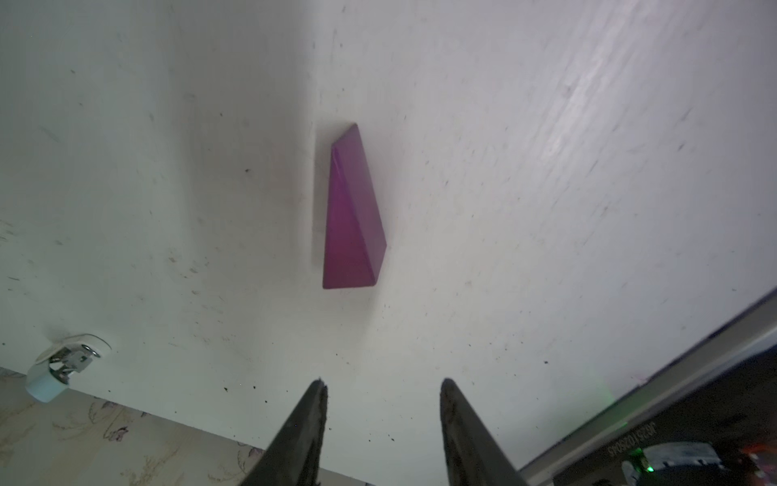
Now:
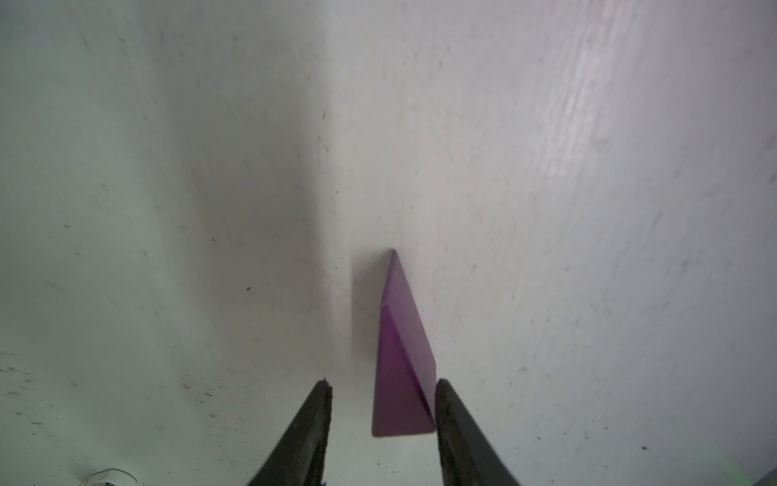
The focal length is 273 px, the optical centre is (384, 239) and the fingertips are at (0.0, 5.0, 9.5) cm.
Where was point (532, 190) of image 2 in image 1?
[506, 121]
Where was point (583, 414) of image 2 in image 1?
[507, 329]
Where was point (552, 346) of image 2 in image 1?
[494, 265]
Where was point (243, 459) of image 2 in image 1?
[216, 338]
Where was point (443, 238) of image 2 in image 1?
[426, 151]
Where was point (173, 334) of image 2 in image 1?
[168, 205]
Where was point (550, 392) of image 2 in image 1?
[486, 306]
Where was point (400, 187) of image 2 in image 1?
[398, 95]
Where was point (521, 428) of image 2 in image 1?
[458, 335]
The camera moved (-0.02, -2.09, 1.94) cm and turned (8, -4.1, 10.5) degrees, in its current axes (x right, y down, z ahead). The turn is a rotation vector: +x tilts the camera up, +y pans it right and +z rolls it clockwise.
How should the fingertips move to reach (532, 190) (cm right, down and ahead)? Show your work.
Match in image 1: (506, 121)
Lens distortion: small, but non-square pixels can throw off triangulation
Depth ≈ 8.4 cm
Right of the camera = (x − centre x) × depth ÷ focal length = (532 − 384) × 8.4 ÷ 273 = 4.6 cm
Down from the camera = (y − centre y) × depth ÷ focal length = (190 − 239) × 8.4 ÷ 273 = -1.5 cm
From the fingertips = (right, down, depth) − fingertips = (4.6, -1.5, 8.4) − (0.0, 5.0, 9.5) = (4.6, -6.5, -1.1) cm
Between the fingers? no
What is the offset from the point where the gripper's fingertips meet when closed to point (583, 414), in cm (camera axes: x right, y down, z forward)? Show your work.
Match in image 1: (507, 329)
Lens distortion: small
With the camera's turn undone = (507, 329) rotated by (-8, 4.1, -10.5) degrees = (558, 349)
Shift in y = 349 − 414 = -65 px
Pixels from centre = 349 − 239 = 110 px
Depth = (focal length × move down − pixels from centre × move ahead) ÷ shift = (273 × (-2.09) − 110 × 1.94) ÷ (-65) = (-570.57 − 213.4) ÷ (-65) = -783.97 ÷ (-65) = 12.1 cm
Right of the camera ≈ 8.9 cm
Down from the camera ≈ 7.3 cm
From the fingertips = (right, down, depth) − fingertips = (8.9, 7.3, 12.1) − (0.0, 5.0, 9.5) = (8.9, 2.3, 2.6) cm
Between the fingers? no
